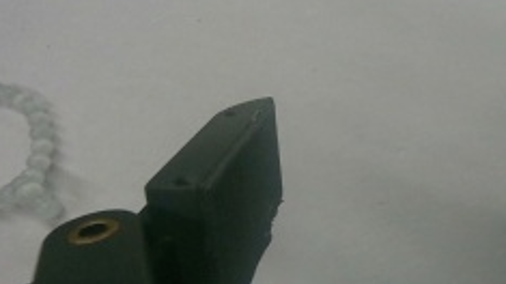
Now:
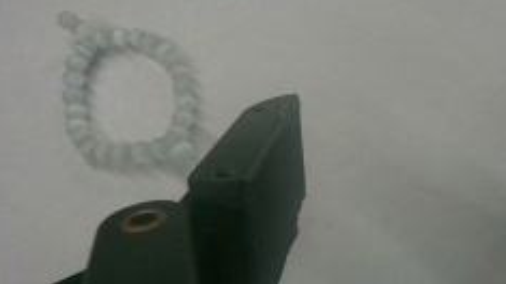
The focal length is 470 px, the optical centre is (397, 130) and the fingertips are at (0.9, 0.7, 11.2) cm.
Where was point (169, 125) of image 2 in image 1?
[22, 170]
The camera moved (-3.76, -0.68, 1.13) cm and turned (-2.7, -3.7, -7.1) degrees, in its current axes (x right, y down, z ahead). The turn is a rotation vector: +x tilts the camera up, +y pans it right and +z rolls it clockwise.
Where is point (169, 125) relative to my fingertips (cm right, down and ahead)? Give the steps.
Same point in image 1: (22, 170)
Lens distortion: small
Corrected for the turn = (22, 170) rotated by (2.7, 3.7, 7.1) degrees = (69, 104)
Parallax in x = 69 - 169 = -100 px
Pixels from centre = 69 - 397 = -328 px
Depth = (focal length * move right - pixels from centre * move ahead) / parallax = (470 * (-3.76) - (-328) * 1.13) / (-100) = (-1767.2 - (-370.64)) / (-100) = -1396.56 / (-100) = 14.0 cm
Right of the camera = (x - centre x) * depth / focal length = (169 - 397) * 14.0 / 470 = -6.8 cm
Down from the camera = (y - centre y) * depth / focal length = (125 - 130) * 14.0 / 470 = -0.1 cm
Offset = (right, down, depth) - fingertips = (-6.8, -0.1, 14.0) - (0.9, 0.7, 11.2) = (-7.7, -0.8, 2.8) cm
If I closed now, would that point be between the fingertips? no
